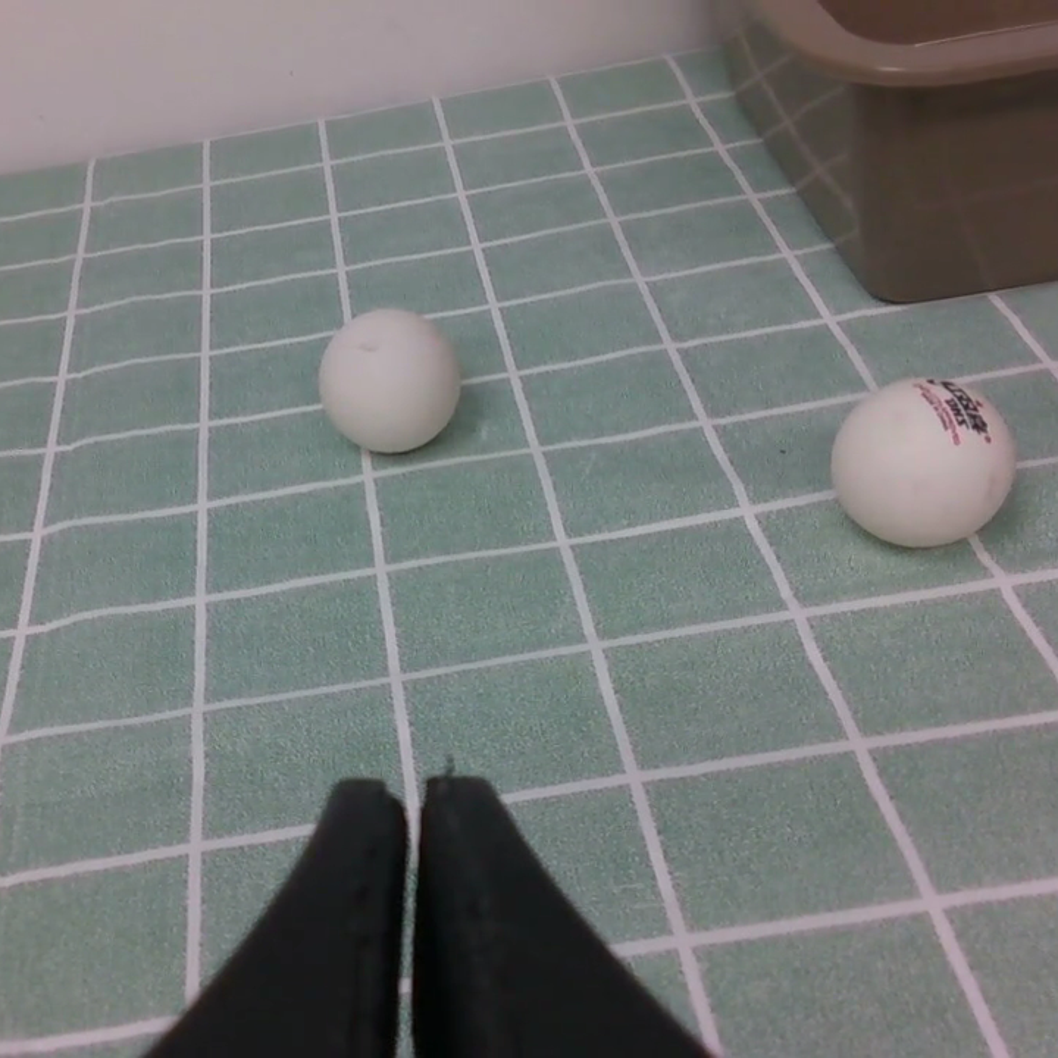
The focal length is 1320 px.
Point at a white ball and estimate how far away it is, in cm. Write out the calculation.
Location: (926, 443)
Edges: (923, 379), (923, 547)
Apparent span = 547 − 379 = 168 px
Real span ≈ 4.0 cm
Distance = focal length × real span / apparent span = 1320 × 4.0 / 168 = 31.4 cm
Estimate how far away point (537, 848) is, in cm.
27.4
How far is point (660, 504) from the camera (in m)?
0.350
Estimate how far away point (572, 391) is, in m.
0.392
